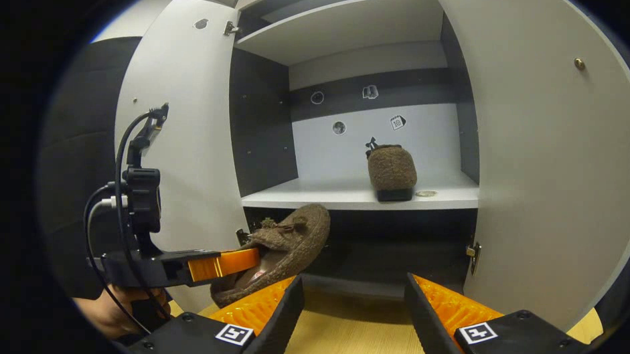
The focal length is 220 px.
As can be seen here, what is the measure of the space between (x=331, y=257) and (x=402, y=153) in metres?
0.336

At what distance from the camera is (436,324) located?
6.3 centimetres

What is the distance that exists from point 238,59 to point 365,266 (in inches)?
25.55

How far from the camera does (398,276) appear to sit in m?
0.358

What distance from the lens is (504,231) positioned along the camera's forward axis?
14.6cm

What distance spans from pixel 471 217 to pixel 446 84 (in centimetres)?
40.8

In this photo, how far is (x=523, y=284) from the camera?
3.44 inches

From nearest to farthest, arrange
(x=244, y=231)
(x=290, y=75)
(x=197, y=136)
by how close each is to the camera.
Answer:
(x=197, y=136) → (x=244, y=231) → (x=290, y=75)

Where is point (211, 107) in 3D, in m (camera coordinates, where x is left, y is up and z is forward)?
(0.226, 0.167, 0.396)

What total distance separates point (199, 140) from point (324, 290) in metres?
0.409

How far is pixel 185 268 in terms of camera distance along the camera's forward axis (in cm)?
18.6

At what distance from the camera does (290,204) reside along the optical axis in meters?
0.397

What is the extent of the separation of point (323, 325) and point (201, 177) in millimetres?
436

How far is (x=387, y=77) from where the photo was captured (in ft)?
1.684

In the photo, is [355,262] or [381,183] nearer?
[381,183]

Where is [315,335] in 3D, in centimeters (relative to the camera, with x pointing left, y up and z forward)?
(2.1, -37.9, 33.8)

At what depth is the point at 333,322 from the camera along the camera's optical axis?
0.377 m

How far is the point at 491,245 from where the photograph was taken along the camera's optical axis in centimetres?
17.3

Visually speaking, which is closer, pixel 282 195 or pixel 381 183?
pixel 381 183

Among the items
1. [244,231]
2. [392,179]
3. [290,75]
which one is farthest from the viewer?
[290,75]

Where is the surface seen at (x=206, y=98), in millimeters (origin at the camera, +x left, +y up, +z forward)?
(235, 185, 381)

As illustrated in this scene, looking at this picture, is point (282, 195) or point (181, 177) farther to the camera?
point (282, 195)

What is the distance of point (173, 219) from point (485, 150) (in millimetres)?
496
